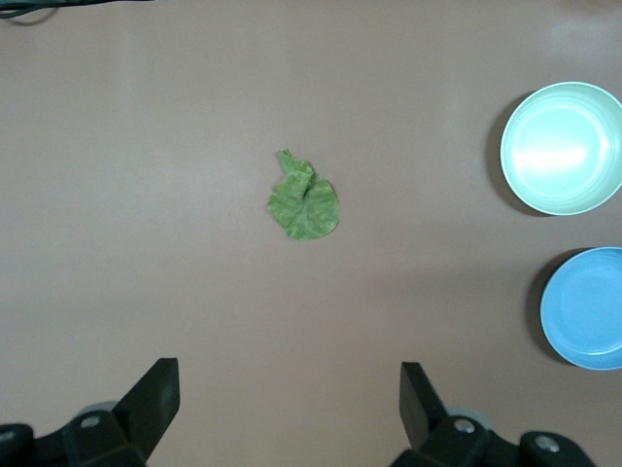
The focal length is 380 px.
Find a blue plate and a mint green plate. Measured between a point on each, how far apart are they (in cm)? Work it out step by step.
Blue plate: pixel (585, 306), depth: about 59.6 cm
Mint green plate: pixel (564, 146), depth: about 57.6 cm
Offset in the image plane: about 25.6 cm
Depth offset = 59.6 - 57.6 = 2.0 cm
Straight-line distance = sqrt(offset in the image plane^2 + depth offset^2) = sqrt(25.6^2 + 2.0^2) = 25.7 cm
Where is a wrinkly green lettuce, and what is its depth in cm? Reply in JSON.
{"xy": [305, 199], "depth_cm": 60.7}
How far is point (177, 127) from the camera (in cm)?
60.7
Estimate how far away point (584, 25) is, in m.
0.57
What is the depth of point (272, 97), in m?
0.60
